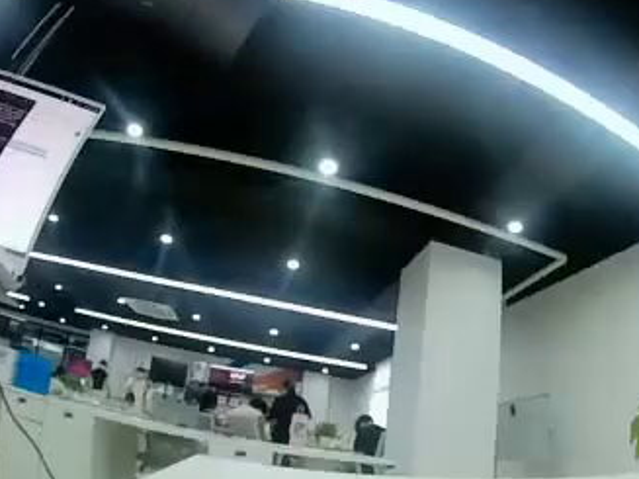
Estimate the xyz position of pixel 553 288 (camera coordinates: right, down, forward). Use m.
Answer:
(2.247, 0.421, 3.512)

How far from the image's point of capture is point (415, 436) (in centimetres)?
243.3

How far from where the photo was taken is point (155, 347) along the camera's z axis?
18.390ft

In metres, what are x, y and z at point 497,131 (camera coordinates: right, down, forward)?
(1.062, -0.714, 2.373)

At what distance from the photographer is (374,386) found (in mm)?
4947

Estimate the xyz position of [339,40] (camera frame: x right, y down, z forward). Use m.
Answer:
(0.039, -1.117, 2.136)

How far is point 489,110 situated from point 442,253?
1.364 metres

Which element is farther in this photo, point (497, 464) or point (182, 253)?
point (182, 253)

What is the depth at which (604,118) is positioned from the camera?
174.4 cm

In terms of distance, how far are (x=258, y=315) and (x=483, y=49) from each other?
171.98 inches

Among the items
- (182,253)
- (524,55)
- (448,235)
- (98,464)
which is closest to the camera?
(524,55)

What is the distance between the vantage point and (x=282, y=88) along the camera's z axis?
8.216ft

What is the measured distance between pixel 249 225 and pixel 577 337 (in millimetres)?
3115

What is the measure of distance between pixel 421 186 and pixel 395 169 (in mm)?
246

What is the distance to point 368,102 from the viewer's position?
2453 mm

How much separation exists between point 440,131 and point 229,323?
13.420ft

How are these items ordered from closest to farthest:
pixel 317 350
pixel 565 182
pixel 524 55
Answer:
pixel 524 55, pixel 565 182, pixel 317 350

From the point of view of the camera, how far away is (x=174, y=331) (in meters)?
5.519

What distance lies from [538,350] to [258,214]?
2.880 meters

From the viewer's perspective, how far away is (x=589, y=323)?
2.843 m

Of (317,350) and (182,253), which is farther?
(317,350)

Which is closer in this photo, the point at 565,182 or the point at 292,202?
the point at 565,182

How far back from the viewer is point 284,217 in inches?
144.91
